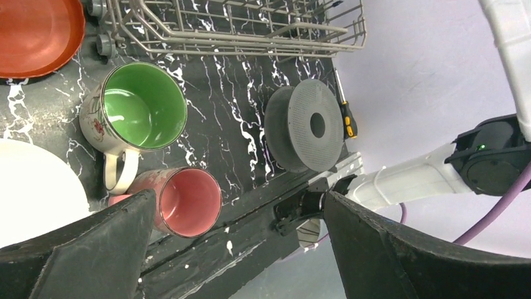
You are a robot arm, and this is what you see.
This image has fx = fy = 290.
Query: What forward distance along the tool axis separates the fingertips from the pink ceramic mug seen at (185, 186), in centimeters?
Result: about 15.4 cm
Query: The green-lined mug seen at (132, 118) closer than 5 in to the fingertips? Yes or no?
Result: no
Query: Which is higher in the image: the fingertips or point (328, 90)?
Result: point (328, 90)
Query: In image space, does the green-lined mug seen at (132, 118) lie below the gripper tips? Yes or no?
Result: no
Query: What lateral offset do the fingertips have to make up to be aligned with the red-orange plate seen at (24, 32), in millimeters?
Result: 261 mm left
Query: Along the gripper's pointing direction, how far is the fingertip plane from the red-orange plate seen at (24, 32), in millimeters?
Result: about 256 mm
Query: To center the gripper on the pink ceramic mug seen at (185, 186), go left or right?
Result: left
